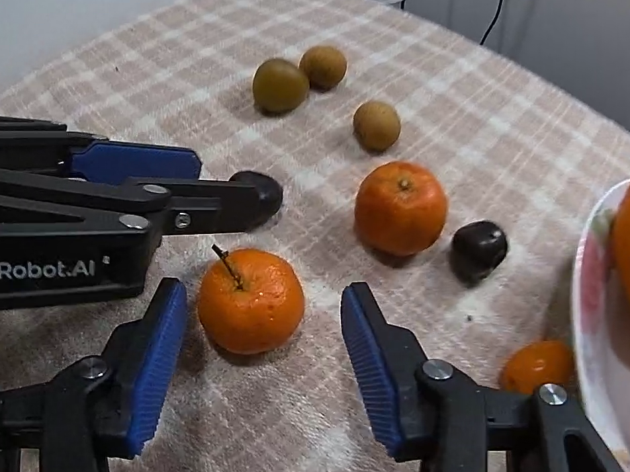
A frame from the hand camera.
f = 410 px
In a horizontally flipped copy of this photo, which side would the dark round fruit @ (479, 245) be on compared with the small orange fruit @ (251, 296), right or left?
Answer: left
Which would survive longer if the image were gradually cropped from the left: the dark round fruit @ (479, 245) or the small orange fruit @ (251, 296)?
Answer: the dark round fruit
